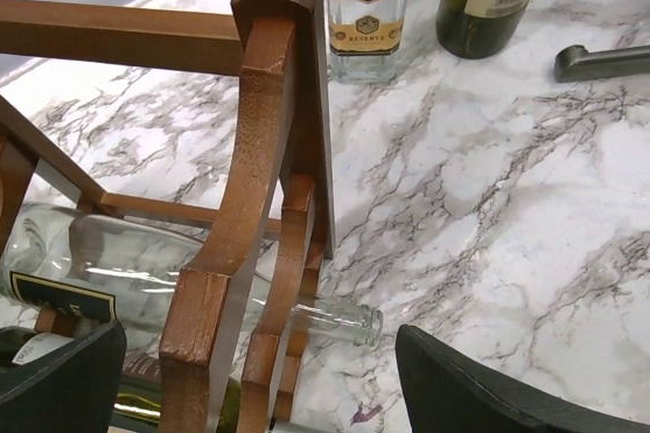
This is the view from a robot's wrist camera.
Question: Turned upside down, would this picture show the wine bottle @ (5, 348) on the gripper's left?
Answer: no

Question: Which direction, left or right, would the wine bottle @ (5, 348) travel in this view if relocated to the gripper's other side?
Answer: right

